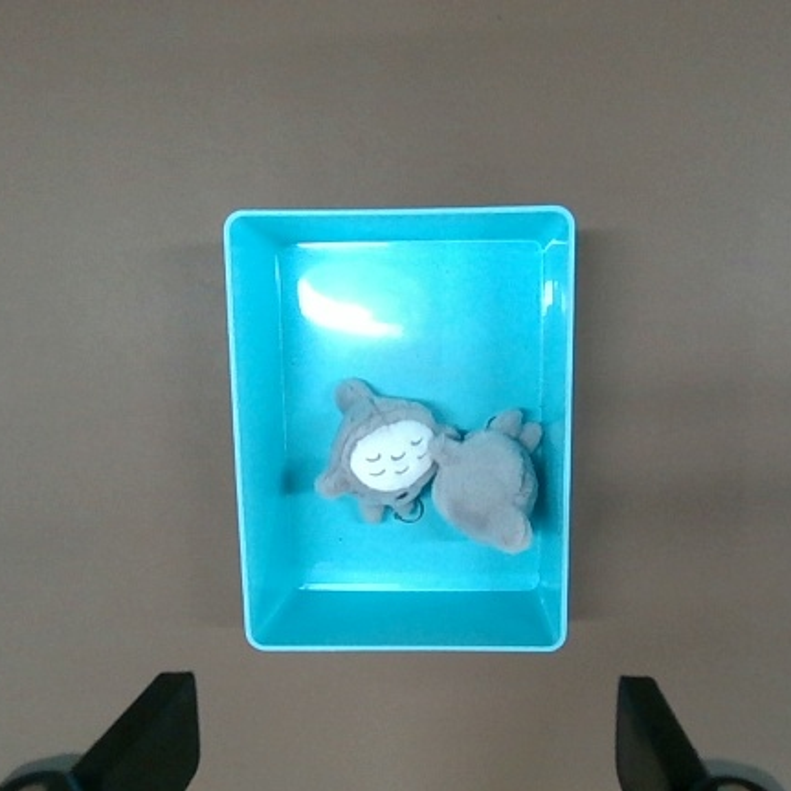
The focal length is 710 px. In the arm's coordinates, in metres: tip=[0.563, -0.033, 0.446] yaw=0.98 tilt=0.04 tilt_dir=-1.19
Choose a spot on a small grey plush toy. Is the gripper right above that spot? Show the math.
Small grey plush toy: pixel (485, 485)
Going straight down, the gripper lands at: (450, 467)
Gap right in the picture ~ 0.026 m
Gap up in the picture ~ -0.012 m
Picture right, in the arm's axes = (cos(yaw), sin(yaw)) = (cos(0.98), sin(0.98)) = (0.557, 0.830)
Picture up, in the arm's axes = (-sin(yaw), cos(yaw)) = (-0.830, 0.557)
Move = gap right * picture right + gap up * picture up = 0.026 * (0.557, 0.830) + (-0.012) * (-0.830, 0.557) = (0.024, 0.015) m
New position = tip + move = (0.563, -0.033) + (0.024, 0.015) = (0.587, -0.018) m
Distance to move = sqrt(0.024**2 + 0.015**2) = 0.028 m
Lined up (within 0.02 m)? 0.028 >= 0.02, so no
